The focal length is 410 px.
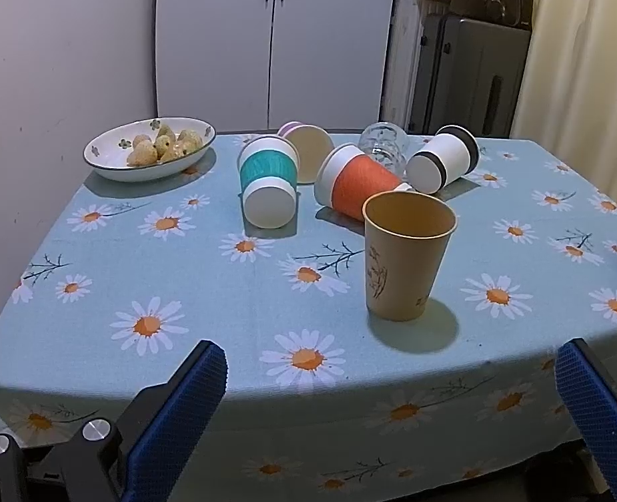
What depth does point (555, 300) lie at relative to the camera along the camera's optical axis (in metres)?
0.34

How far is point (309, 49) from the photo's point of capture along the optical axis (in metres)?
1.59

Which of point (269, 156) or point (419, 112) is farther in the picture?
point (419, 112)

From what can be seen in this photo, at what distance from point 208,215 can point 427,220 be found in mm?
252

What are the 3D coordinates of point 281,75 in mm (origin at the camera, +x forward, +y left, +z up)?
(1645, 136, 738)

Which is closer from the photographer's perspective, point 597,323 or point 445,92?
point 597,323

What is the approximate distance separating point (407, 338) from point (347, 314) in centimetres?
5.3

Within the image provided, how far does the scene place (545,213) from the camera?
18.90 inches

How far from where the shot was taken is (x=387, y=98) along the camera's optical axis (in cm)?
173.4

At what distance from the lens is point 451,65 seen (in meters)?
1.20

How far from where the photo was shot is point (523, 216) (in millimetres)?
472

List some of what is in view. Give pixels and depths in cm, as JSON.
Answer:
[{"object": "teal-sleeved cup", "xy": [267, 179], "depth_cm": 41.1}, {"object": "pink cup", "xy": [307, 141], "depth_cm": 50.2}, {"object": "brown paper cup", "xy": [407, 263], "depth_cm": 28.6}, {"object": "flowered tablecloth", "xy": [192, 292], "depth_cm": 35.2}, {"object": "suitcase", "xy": [472, 78], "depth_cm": 122.2}, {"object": "orange-sleeved cup", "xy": [359, 181], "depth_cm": 41.6}]

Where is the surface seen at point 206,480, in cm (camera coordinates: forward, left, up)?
(31.6, 9.9, -19.8)

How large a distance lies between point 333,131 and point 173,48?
812mm

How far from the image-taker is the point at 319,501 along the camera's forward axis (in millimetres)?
384

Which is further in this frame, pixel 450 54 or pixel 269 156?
pixel 450 54

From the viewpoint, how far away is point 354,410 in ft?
0.94

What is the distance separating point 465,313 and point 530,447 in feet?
0.78
